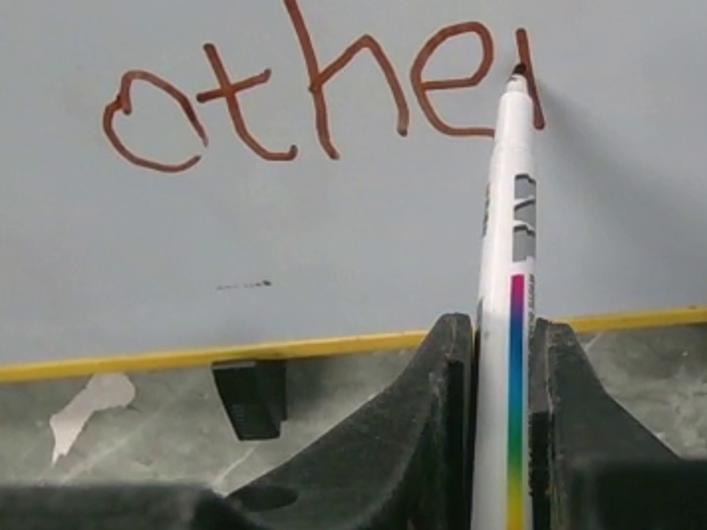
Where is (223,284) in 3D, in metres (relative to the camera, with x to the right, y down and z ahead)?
(-0.035, 0.005, 0.257)

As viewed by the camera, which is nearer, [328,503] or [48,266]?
[328,503]

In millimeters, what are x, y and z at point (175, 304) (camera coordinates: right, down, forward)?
(-49, 11, 264)

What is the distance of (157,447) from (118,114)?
124 millimetres

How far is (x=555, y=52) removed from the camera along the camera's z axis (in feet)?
0.65

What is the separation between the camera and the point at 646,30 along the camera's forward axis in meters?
0.19

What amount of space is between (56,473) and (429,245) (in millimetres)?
150

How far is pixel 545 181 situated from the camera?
22.3cm

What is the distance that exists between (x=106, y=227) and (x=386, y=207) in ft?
0.24

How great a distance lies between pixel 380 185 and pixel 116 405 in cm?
13.1

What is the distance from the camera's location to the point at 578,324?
0.26 meters

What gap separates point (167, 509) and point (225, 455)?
265mm

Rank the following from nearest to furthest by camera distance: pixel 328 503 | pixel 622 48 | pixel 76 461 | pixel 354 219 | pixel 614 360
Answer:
1. pixel 328 503
2. pixel 622 48
3. pixel 354 219
4. pixel 614 360
5. pixel 76 461

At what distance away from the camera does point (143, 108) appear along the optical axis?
22.1 centimetres

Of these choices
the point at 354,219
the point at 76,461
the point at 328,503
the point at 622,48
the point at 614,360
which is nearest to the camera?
the point at 328,503

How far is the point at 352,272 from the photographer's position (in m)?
0.25

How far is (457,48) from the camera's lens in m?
0.20

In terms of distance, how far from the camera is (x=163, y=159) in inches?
9.10

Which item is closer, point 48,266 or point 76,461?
point 48,266

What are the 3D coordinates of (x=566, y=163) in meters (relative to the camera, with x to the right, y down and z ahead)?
(0.056, -0.026, 0.219)

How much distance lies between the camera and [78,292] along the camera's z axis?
26.4cm

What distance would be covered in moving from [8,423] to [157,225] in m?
0.11

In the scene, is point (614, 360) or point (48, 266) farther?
point (614, 360)
